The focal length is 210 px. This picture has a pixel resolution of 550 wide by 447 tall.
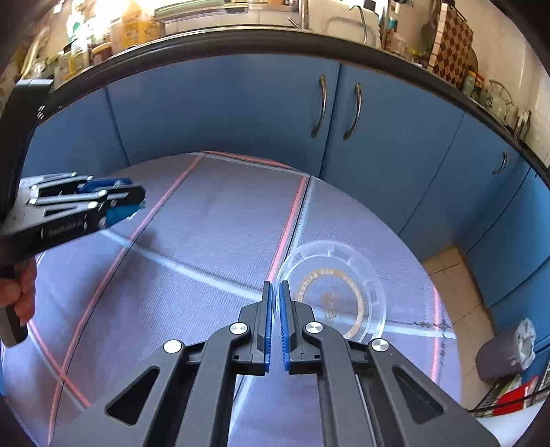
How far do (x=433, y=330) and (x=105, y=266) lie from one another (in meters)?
0.317

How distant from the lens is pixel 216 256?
17.6 cm

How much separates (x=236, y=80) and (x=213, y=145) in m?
0.117

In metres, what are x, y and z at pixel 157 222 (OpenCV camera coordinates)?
(-0.123, -0.003, 0.197)

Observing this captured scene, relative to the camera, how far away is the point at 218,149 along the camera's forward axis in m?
0.331

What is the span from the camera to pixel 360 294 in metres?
0.146

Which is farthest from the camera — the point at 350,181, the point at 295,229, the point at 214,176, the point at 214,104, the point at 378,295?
the point at 350,181

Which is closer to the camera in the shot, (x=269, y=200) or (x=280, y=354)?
(x=280, y=354)

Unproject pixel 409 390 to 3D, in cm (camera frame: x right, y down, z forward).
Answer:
(4.4, 5.3, 4.1)

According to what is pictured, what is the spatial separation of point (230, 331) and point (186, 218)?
0.155 metres

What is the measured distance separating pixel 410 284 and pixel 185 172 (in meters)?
0.288

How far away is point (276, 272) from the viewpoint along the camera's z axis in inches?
6.62

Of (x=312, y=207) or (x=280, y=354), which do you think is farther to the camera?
(x=312, y=207)

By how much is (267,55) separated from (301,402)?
0.382m

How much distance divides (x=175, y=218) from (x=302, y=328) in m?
0.175

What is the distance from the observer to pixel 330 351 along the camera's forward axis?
6.0 centimetres

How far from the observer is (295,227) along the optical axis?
200 mm

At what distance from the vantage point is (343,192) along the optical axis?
0.778ft

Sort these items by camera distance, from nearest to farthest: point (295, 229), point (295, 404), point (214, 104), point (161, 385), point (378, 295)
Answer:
point (161, 385) < point (295, 404) < point (378, 295) < point (295, 229) < point (214, 104)

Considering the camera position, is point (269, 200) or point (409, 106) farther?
point (409, 106)

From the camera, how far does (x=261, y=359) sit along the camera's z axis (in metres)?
0.062

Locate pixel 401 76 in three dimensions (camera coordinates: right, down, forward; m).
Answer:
(0.230, -0.272, 0.262)

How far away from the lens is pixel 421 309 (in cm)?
14.4
